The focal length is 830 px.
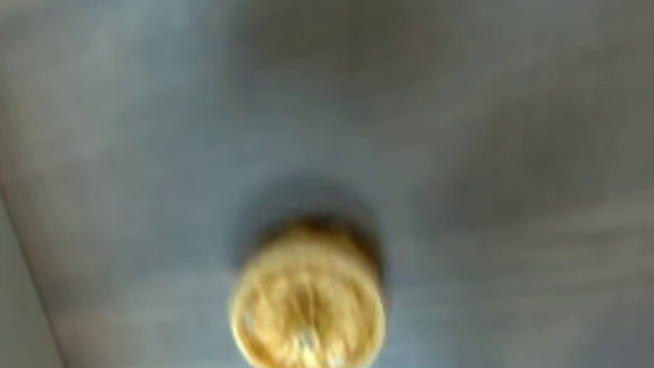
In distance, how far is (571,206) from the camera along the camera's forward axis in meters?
0.280

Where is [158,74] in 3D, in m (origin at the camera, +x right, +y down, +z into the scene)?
(-0.056, -0.036, 0.266)

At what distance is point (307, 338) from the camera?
27.0 centimetres

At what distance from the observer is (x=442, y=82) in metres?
0.266

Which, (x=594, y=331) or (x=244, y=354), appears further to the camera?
(x=594, y=331)

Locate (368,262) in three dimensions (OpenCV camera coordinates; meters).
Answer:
(0.013, 0.026, 0.279)

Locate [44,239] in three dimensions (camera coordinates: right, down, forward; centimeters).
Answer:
(-10.1, 2.0, 28.5)

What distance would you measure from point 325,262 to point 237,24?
8.1cm

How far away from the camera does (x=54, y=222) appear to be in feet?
0.928

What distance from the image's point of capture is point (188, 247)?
286mm

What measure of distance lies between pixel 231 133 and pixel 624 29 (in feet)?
0.416

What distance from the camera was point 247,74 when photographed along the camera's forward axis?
0.871 ft

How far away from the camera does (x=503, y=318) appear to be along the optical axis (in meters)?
0.293

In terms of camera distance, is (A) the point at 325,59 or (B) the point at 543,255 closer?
(A) the point at 325,59

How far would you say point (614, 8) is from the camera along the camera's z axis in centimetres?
25.8

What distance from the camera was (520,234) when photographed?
28.3cm

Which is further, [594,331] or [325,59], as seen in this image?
[594,331]

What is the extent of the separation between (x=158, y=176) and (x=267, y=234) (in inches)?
1.67

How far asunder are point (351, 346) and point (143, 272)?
78 mm

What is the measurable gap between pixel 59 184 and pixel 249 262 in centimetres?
7.2

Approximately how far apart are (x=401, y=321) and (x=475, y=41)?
0.328ft
